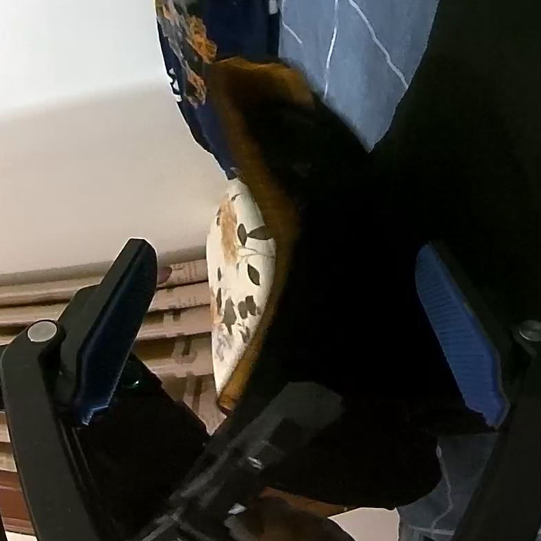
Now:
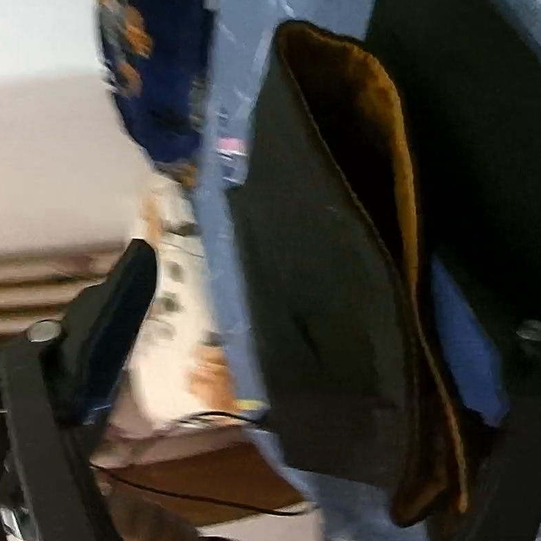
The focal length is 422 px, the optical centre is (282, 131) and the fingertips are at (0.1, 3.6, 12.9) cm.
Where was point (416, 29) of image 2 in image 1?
[485, 11]
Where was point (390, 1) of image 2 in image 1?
out of view
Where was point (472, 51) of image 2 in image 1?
out of view
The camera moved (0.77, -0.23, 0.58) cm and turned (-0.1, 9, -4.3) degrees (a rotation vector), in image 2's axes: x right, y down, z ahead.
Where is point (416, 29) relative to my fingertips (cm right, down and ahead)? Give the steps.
Match in image 1: (485, 11)
Lens distortion: too large to triangulate
Estimated depth ≈ 12.8 cm
Right of the camera ≈ 4.3 cm
Down from the camera ≈ -3.3 cm
From the fingertips = (right, down, depth) − fingertips = (4.3, -3.3, 12.8) − (0.1, 3.6, 12.9) = (4.2, -6.9, -0.1) cm
Is that point where the fingertips would close? no
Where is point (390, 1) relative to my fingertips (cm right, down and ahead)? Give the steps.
Match in image 1: out of view, so can't triangulate
Estimated depth ≈ 13.6 cm
Right of the camera ≈ 3.7 cm
Down from the camera ≈ -4.4 cm
From the fingertips = (right, down, depth) − fingertips = (3.7, -4.4, 13.6) − (0.1, 3.6, 12.9) = (3.6, -8.0, 0.7) cm
Is that point where the fingertips would close? no
